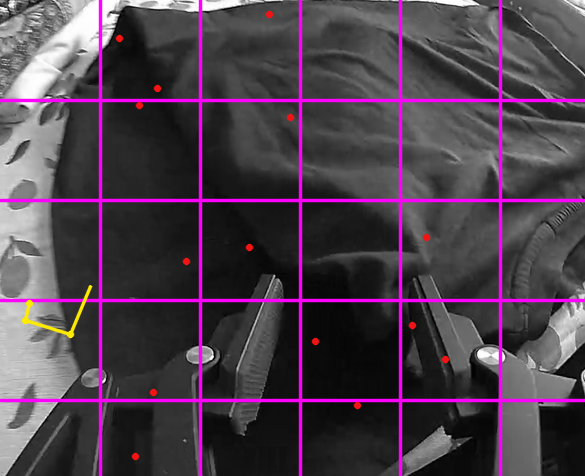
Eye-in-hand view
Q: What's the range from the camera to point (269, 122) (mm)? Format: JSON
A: {"value_mm": 196}
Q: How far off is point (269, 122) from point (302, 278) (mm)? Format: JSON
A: {"value_mm": 94}
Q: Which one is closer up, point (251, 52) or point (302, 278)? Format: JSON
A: {"value": "point (302, 278)"}
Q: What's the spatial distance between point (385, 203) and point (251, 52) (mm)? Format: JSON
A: {"value_mm": 154}
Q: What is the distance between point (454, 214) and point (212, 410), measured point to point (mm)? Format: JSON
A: {"value_mm": 148}
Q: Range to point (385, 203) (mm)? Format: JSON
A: {"value_mm": 156}
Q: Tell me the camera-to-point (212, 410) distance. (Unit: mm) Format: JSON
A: {"value_mm": 69}
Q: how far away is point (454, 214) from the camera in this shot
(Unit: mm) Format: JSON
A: {"value_mm": 171}
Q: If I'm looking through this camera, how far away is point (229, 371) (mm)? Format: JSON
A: {"value_mm": 78}
